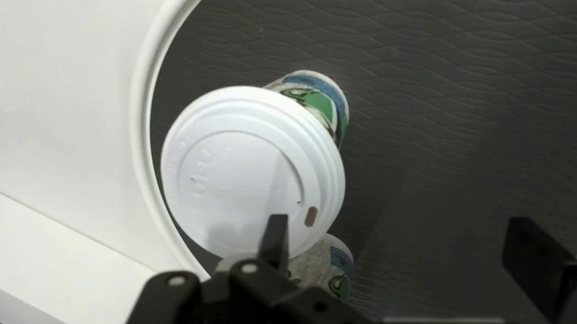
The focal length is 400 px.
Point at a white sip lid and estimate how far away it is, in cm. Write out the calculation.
Location: (252, 166)
Edges: (161, 173), (343, 169)
Apparent size = sqrt((343 - 161)^2 + (173 - 169)^2) = 182 px
True size: about 8.6 cm
Depth = focal length * true size / apparent size = 400 * 8.6 / 182 = 18.9 cm
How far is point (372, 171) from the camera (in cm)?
30.9
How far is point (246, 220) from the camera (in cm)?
19.1
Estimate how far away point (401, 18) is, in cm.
24.2
